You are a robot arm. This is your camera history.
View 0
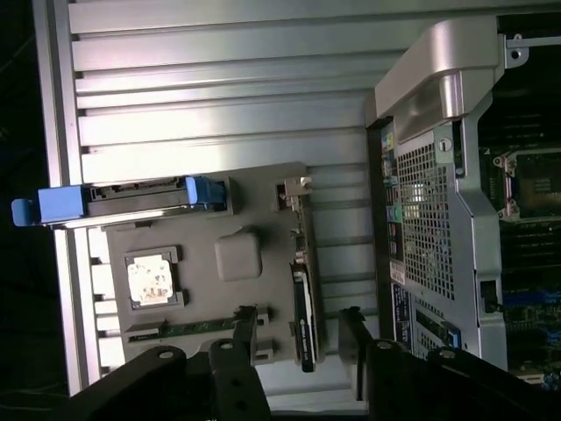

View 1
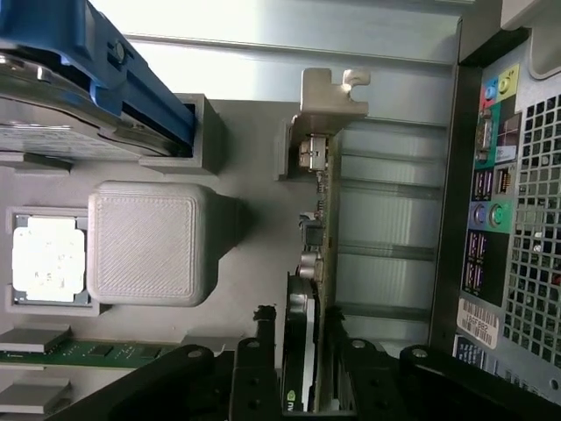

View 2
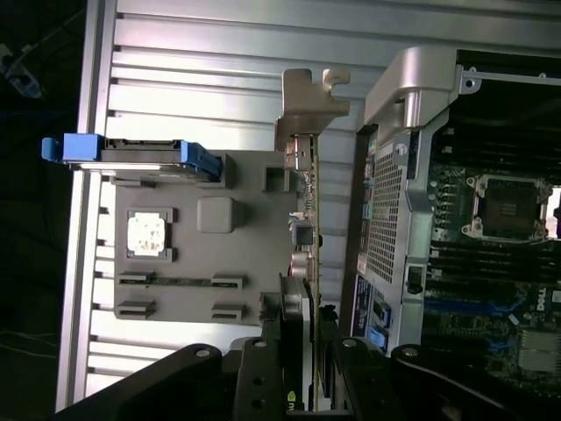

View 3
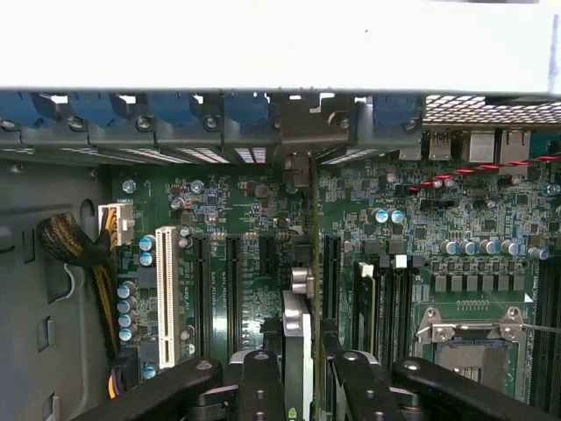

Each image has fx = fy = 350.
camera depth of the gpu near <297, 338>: 13.9 cm
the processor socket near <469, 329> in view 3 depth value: 22.5 cm
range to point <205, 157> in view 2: 30.4 cm
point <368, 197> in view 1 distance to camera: 22.5 cm
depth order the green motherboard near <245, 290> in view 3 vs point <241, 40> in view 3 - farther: the green motherboard near <245, 290> in view 3
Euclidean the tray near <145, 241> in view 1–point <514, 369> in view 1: 17.3 cm
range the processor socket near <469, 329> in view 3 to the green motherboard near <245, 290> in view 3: 14.9 cm
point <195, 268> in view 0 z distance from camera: 36.8 cm
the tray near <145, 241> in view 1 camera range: 7.7 cm
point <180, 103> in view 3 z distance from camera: 9.3 cm
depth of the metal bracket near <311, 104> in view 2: 12.4 cm
